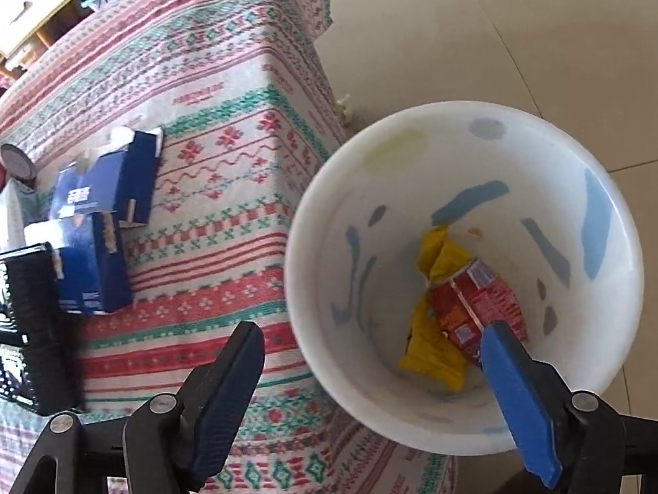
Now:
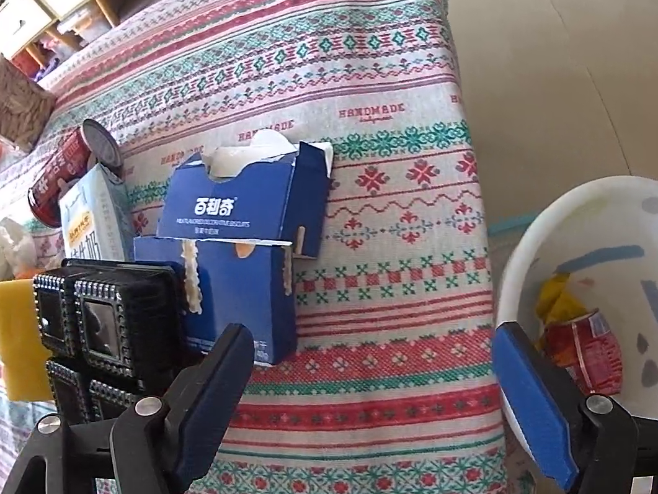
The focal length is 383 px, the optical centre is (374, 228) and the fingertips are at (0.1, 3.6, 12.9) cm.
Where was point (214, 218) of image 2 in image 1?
[78, 204]
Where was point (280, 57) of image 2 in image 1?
[139, 64]
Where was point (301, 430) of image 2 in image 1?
[139, 373]
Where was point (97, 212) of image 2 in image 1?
[9, 217]
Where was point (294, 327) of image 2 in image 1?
[128, 283]
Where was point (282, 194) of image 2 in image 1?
[117, 175]
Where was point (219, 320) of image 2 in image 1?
[74, 282]
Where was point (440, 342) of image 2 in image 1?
[235, 285]
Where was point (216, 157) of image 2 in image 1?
[90, 158]
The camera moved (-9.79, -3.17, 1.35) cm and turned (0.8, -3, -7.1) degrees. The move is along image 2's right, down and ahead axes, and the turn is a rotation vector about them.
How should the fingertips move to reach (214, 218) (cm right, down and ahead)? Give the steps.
Same point in image 1: (78, 204)
Lens distortion: too large to triangulate
Estimated depth ≈ 19.9 cm
Right of the camera ≈ -8.8 cm
Down from the camera ≈ -0.5 cm
From the fingertips = (right, down, depth) - fingertips = (-8.8, -0.5, 19.9) - (0.1, 3.6, 12.9) = (-8.9, -4.1, 7.0) cm
Between the fingers? no
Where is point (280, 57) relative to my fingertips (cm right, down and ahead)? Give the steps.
Same point in image 1: (139, 64)
Lens distortion: too large to triangulate
Estimated depth ≈ 26.0 cm
Right of the camera ≈ -7.1 cm
Down from the camera ≈ -12.8 cm
From the fingertips = (right, down, depth) - fingertips = (-7.1, -12.8, 26.0) - (0.1, 3.6, 12.9) = (-7.2, -16.4, 13.1) cm
Between the fingers? no
